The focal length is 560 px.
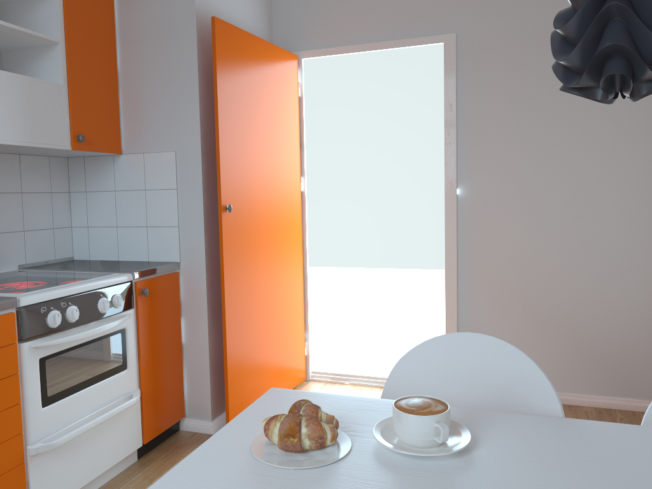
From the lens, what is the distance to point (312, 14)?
343 centimetres

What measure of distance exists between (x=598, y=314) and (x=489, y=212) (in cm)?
79

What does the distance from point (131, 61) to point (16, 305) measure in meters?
1.45

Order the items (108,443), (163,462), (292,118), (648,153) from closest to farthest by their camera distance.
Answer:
(108,443) → (163,462) → (648,153) → (292,118)

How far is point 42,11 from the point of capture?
2522 mm

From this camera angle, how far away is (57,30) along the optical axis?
8.21ft

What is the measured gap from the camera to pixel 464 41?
3144 millimetres

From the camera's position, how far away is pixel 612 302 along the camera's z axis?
118 inches

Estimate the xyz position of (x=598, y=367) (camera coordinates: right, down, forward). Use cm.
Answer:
(156, 70, 305)

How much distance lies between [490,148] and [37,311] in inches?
94.7

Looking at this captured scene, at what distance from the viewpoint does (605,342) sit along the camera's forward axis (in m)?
3.02

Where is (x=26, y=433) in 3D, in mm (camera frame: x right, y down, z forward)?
(-976, 676, 1950)

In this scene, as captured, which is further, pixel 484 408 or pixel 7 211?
pixel 7 211

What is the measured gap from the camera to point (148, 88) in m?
2.81

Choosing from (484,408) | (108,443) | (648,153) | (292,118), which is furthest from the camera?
(292,118)

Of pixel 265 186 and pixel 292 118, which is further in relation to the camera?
pixel 292 118

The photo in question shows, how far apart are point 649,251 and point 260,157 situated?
2089 millimetres

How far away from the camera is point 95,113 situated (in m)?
2.70

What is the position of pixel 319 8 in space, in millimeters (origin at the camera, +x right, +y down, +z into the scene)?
(65, -1389, 3414)

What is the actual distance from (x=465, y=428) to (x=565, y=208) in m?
2.42

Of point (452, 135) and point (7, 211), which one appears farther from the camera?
point (452, 135)

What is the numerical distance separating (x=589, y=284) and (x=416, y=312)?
7725mm

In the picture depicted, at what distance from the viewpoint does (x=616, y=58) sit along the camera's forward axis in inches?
27.1
